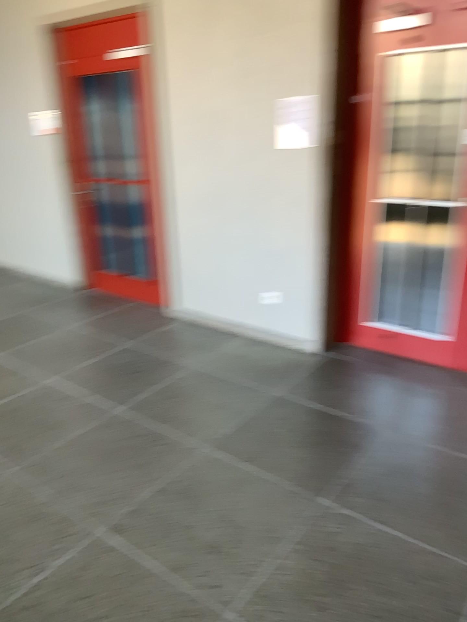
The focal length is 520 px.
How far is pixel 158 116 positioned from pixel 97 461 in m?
2.52

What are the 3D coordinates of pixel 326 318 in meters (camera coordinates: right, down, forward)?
(0.68, 0.10, 3.78)

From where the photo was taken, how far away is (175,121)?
3738mm

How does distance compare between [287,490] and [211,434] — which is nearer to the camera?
[287,490]

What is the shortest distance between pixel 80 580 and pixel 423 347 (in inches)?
100

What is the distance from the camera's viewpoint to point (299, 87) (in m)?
3.38

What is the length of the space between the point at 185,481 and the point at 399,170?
230cm

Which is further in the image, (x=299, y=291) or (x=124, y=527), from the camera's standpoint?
(x=299, y=291)

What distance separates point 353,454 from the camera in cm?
258

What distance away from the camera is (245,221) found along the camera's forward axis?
12.5 ft

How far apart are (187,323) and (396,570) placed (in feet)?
8.79

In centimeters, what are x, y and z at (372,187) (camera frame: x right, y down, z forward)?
(87, -73, 324)

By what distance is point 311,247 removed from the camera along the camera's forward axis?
12.0 ft

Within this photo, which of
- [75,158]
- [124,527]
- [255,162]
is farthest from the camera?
[75,158]

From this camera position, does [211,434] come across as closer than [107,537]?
No

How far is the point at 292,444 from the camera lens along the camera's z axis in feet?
8.76

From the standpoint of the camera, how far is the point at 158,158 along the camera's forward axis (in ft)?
13.0

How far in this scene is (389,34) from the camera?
2982 mm

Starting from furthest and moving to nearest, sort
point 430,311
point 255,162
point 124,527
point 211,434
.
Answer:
point 255,162, point 430,311, point 211,434, point 124,527

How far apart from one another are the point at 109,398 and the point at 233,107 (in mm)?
2127

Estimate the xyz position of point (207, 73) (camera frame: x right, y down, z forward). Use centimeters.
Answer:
(-18, -160, 358)

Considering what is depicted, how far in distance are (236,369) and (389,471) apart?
4.35 feet

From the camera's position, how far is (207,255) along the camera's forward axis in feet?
13.2
